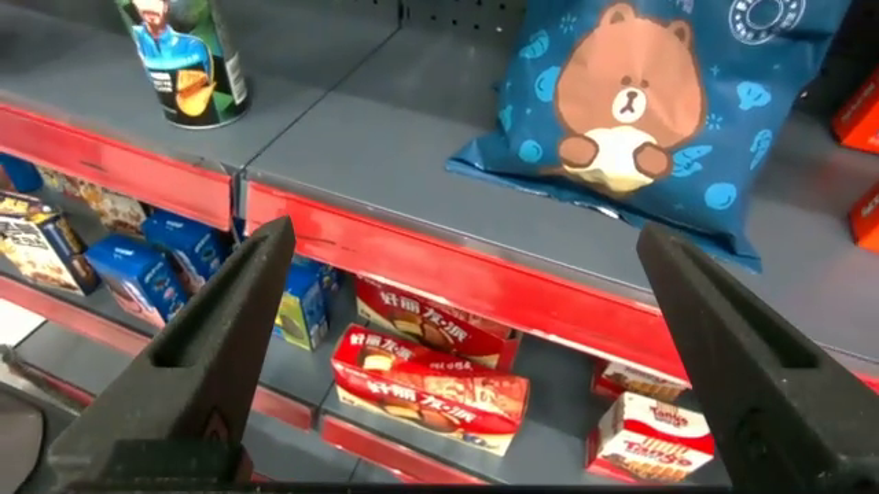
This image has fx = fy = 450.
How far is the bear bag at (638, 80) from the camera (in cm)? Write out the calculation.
Physical size ≈ 15.5 cm
Edge pixels: (519, 40), (779, 128)
Size in pixels = √((779 - 519)² + (128 - 40)²) = 274 px
Depth = focal length × physical size / size in pixels = 450 × 15.5 / 274 = 25.5 cm
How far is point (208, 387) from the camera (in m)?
0.073
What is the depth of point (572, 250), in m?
0.272
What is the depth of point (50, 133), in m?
0.350
